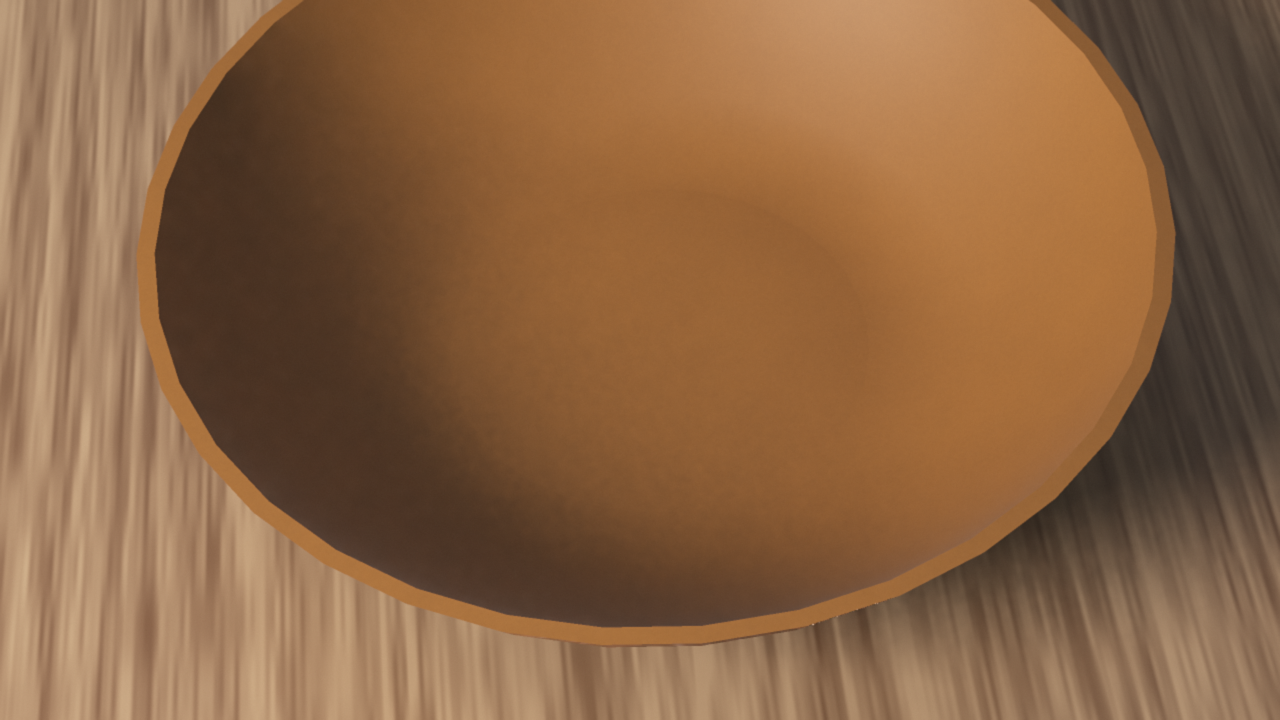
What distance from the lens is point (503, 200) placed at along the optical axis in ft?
1.55

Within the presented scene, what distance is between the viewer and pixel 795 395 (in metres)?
0.44

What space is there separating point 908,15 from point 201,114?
129mm

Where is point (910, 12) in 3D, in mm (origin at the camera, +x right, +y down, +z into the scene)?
(50, -64, 468)

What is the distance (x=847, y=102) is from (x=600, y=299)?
61 mm

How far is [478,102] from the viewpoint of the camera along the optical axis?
0.48m

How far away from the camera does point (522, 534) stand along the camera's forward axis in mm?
425

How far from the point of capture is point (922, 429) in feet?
1.42

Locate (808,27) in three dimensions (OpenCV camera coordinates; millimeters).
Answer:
(31, -62, 477)

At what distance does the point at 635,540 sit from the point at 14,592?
10.4cm

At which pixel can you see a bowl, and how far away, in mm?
(654,296), 457 mm

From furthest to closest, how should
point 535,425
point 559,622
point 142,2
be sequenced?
point 142,2 → point 535,425 → point 559,622

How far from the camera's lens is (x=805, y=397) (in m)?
0.44

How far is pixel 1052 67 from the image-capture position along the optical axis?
0.45m

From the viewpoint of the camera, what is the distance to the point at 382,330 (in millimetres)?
452

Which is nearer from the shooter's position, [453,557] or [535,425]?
[453,557]

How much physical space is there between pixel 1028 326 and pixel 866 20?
0.238 feet
